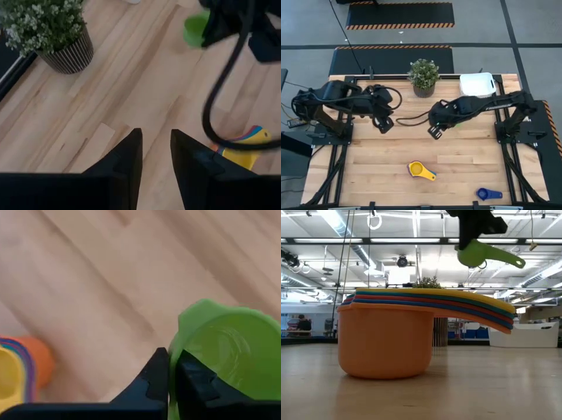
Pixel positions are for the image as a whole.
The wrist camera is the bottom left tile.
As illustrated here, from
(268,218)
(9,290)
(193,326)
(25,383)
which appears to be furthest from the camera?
(9,290)

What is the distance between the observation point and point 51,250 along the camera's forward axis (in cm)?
33.3

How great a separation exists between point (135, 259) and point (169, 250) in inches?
1.97

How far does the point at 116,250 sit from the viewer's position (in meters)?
0.32

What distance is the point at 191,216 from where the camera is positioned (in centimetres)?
30.6

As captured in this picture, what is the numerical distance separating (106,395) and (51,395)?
0.08 metres

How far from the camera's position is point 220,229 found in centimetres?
30.0

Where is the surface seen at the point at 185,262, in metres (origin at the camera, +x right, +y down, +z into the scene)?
(0.063, -0.073, 0.306)

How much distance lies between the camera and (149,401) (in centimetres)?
5.7

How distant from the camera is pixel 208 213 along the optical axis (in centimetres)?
30.3

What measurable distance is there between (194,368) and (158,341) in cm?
23.0

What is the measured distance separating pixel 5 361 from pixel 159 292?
8.56 inches

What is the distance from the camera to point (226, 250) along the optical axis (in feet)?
0.98

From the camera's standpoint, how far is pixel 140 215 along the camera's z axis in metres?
0.32

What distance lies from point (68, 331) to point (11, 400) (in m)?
0.11

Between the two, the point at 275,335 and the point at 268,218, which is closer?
the point at 275,335

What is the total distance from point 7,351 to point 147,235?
0.23m

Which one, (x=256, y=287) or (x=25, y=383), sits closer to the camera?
(x=25, y=383)

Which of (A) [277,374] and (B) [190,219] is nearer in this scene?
(A) [277,374]

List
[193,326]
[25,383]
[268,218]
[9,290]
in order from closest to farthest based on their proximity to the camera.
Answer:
[193,326] < [25,383] < [268,218] < [9,290]

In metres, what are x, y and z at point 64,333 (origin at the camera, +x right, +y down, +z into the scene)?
(-0.112, 0.027, 0.327)

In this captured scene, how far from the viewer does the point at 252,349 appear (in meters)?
0.12

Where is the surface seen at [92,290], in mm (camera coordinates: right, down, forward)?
(-69, -35, 323)
